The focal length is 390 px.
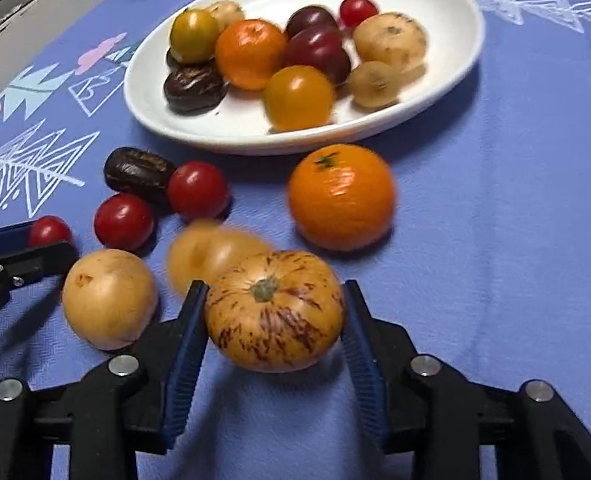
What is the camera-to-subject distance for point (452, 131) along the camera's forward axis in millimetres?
200

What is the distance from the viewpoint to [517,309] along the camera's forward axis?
0.138 metres

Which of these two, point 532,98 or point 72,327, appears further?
point 532,98

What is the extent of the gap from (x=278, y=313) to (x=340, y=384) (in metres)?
0.055

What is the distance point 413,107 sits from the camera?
6.65 inches

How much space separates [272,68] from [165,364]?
19.0 centimetres

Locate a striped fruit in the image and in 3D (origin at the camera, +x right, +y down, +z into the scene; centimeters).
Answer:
(275, 318), at (-0.5, 2.1, 10.2)

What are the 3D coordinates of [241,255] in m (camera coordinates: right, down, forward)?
(-0.019, 0.006, 0.140)

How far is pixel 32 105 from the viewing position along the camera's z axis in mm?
351

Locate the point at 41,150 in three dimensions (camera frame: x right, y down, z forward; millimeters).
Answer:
(-221, -72, 281)

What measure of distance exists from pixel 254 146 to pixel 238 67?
0.252 feet

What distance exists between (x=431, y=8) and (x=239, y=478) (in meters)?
0.316

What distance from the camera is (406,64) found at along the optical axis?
0.203 m

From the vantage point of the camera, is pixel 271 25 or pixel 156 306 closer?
pixel 156 306

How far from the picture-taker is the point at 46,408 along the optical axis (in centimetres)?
6.6

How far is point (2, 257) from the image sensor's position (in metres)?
0.154

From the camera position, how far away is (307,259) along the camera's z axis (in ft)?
0.380

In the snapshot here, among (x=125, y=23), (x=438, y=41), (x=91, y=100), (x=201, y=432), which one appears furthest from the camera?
(x=125, y=23)
